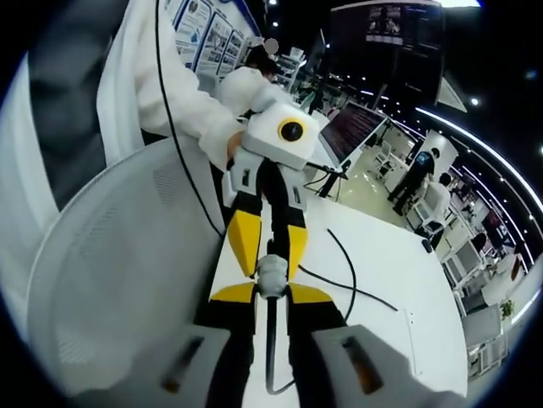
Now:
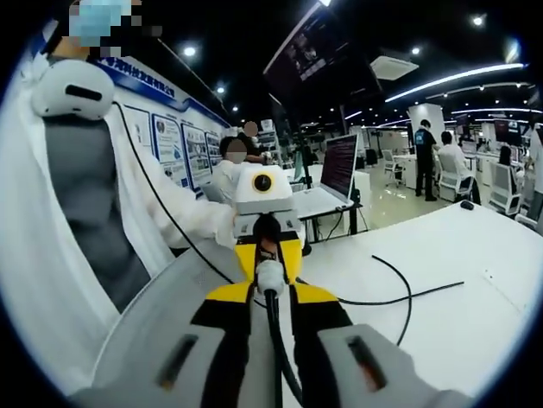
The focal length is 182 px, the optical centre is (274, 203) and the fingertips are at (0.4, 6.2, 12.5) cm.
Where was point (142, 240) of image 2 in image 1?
[113, 115]
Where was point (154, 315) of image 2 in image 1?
[98, 218]
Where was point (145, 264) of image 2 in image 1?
[106, 146]
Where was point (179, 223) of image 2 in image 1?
[171, 107]
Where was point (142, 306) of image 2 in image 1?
[88, 204]
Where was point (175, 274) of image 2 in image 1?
[138, 167]
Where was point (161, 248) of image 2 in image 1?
[131, 129]
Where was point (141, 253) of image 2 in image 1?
[105, 131]
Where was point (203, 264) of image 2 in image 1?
[175, 159]
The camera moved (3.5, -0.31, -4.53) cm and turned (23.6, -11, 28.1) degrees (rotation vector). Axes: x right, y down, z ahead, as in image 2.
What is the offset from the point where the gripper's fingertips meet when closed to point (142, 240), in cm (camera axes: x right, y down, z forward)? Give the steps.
Match in image 1: (113, 115)
Lens distortion: too large to triangulate
Estimated depth ≈ 22.8 cm
Right of the camera ≈ -20.7 cm
Down from the camera ≈ 5.9 cm
From the fingertips = (right, down, depth) − fingertips = (-20.7, 5.9, 22.8) − (0.4, 6.2, 12.5) = (-21.1, -0.3, 10.3) cm
If I closed now, would that point be between the fingertips? no
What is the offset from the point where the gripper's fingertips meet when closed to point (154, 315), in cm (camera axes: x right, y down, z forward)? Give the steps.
Match in image 1: (98, 218)
Lens distortion: too large to triangulate
Estimated depth ≈ 16.2 cm
Right of the camera ≈ -15.3 cm
Down from the camera ≈ 14.4 cm
From the fingertips = (right, down, depth) − fingertips = (-15.3, 14.4, 16.2) − (0.4, 6.2, 12.5) = (-15.7, 8.2, 3.7) cm
If I closed now, would that point be between the fingertips? no
